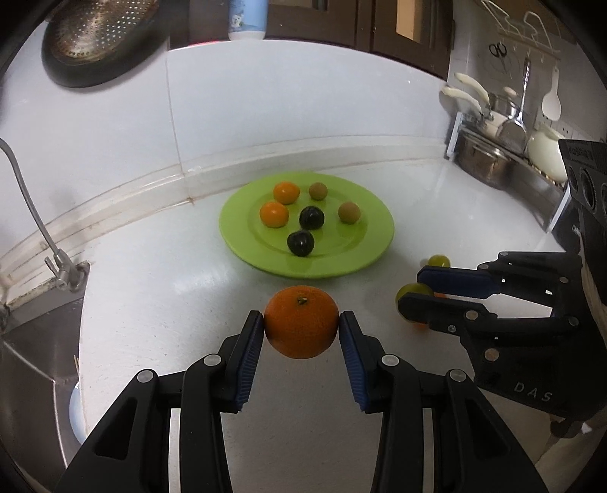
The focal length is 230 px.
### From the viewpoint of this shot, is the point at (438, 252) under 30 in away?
yes

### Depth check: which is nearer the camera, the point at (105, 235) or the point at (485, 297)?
the point at (485, 297)

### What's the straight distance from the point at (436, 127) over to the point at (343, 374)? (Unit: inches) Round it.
around 27 in

